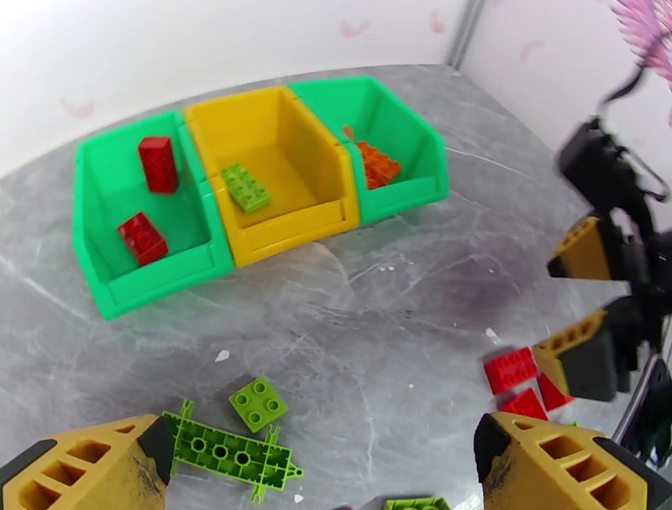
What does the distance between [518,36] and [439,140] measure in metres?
0.499

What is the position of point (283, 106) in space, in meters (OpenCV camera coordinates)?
(-0.047, -0.177, 0.358)

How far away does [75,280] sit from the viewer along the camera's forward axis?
0.279m

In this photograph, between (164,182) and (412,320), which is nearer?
(412,320)

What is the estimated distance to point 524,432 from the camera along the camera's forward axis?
0.234ft

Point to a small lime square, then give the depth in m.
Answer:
(257, 403), 0.235 m

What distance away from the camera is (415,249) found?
1.169 feet

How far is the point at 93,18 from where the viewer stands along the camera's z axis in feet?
0.939

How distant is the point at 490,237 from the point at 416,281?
128 mm

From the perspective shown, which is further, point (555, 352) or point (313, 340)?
point (313, 340)

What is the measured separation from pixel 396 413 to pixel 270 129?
13.03 inches

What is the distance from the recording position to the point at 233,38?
44.0 cm

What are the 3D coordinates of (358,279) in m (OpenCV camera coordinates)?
(0.030, 0.013, 0.326)

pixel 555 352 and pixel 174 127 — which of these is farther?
pixel 174 127

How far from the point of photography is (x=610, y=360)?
0.435ft

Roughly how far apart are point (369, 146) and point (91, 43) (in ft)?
1.377

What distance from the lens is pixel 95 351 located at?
248 mm

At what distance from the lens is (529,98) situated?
0.588m
